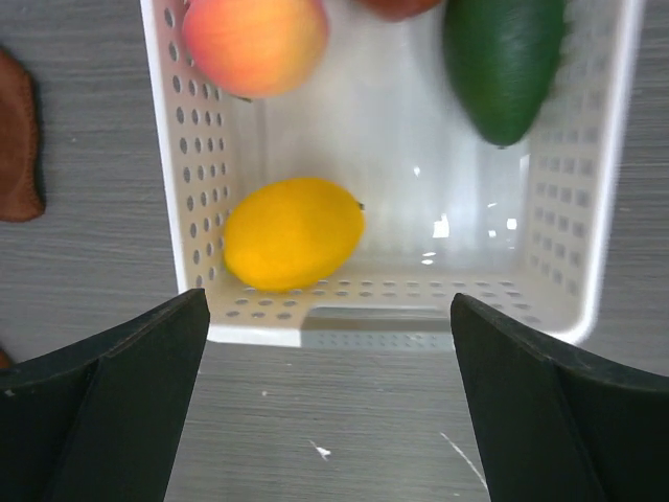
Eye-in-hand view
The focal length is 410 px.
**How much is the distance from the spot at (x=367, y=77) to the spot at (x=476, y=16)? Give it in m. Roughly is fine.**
approximately 0.08 m

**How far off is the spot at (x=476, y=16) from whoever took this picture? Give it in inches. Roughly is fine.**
approximately 8 in

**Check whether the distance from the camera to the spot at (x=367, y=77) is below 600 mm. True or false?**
true

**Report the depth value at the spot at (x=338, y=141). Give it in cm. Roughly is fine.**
approximately 27 cm

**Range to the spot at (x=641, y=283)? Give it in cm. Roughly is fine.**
approximately 27 cm

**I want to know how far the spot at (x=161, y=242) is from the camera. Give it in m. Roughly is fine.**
approximately 0.30 m

